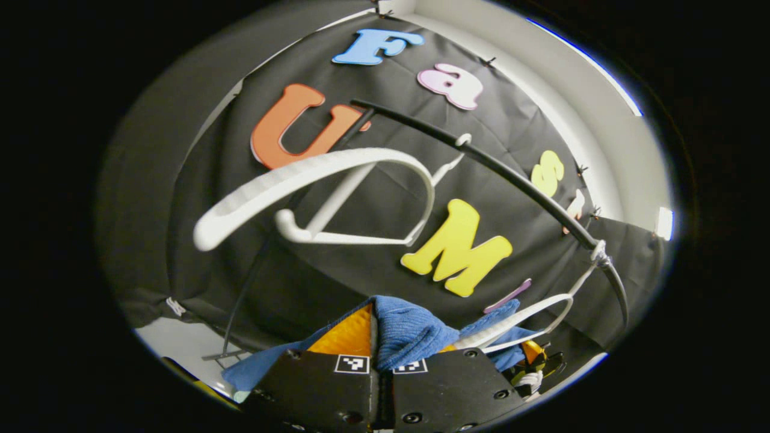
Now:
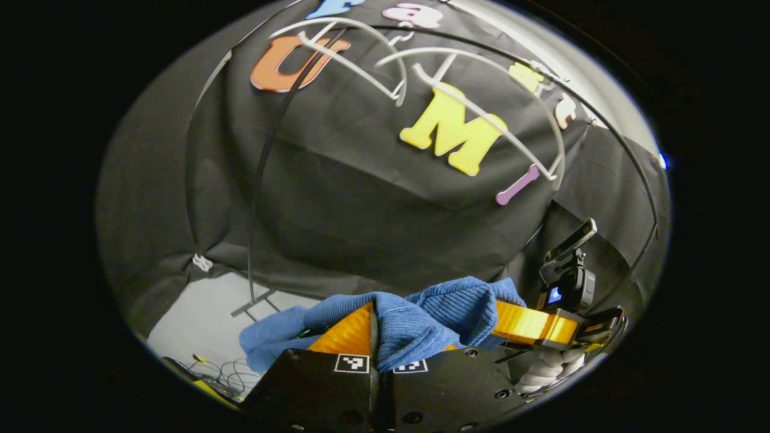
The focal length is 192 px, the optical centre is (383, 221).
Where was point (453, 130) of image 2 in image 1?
[457, 256]
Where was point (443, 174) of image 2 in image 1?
[436, 297]
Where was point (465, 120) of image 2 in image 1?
[473, 245]
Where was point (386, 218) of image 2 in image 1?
hidden
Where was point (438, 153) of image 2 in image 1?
[436, 278]
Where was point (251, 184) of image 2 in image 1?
[235, 265]
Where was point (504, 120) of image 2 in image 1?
[511, 242]
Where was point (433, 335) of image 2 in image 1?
on the gripper
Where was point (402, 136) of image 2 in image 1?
[403, 261]
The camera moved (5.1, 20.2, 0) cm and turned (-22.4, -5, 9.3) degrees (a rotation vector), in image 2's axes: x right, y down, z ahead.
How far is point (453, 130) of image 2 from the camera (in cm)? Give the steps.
In image 1: (457, 256)
Lens distortion: too large to triangulate
Depth by eye ≈ 53.4 cm
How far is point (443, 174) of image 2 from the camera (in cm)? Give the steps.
In image 1: (436, 297)
Lens distortion: too large to triangulate
Depth by eye ≈ 64.0 cm
